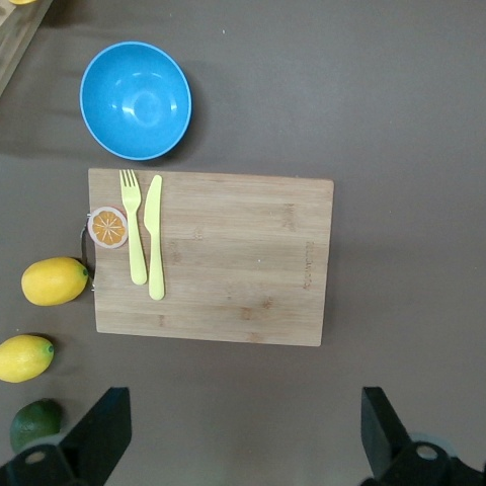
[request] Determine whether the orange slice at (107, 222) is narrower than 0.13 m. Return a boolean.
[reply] True
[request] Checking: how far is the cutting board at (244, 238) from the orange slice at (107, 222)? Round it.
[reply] 0.19 m
